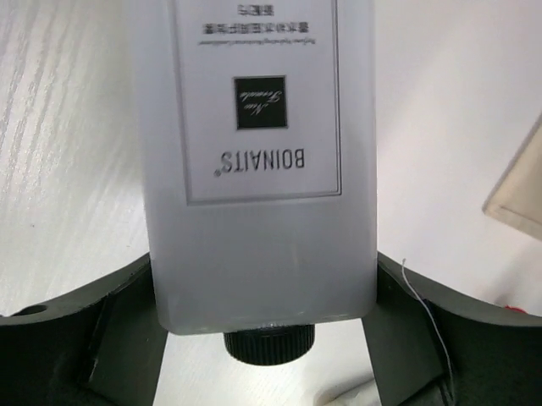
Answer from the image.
Along the viewing direction, how far away is the point at (218, 167) in meters? -> It's roughly 0.090 m from the lens.
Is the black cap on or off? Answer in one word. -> On
checking depth order, the point at (245, 278) or the point at (329, 353) nearer the camera? -> Should be the point at (245, 278).
I'd like the distance from the camera to the white bottle seen at (262, 254). (in meters) -> The white bottle seen at (262, 254) sits about 0.094 m away.
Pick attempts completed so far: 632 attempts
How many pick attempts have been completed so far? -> 632 attempts
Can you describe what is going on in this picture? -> A pale plastic container with a printed label and a black cap is between the dark jaws of a gripper. It appears upside down in the view, above a light-coloured surface. Part of a beige object is visible at the right edge.
What's the z-distance of the point at (158, 88) from the camera in meters? -> I'd estimate 0.086 m.
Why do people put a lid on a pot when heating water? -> A lid keeps the heat in so the water boils faster.
